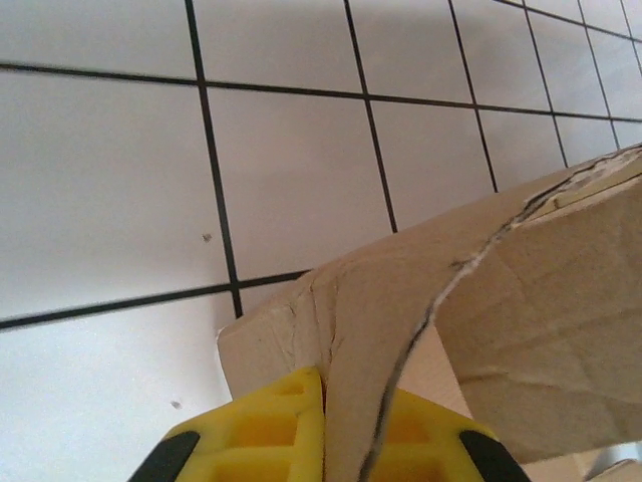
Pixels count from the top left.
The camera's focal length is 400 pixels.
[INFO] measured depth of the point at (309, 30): 230 mm
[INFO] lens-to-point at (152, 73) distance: 183 mm
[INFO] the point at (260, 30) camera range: 214 mm
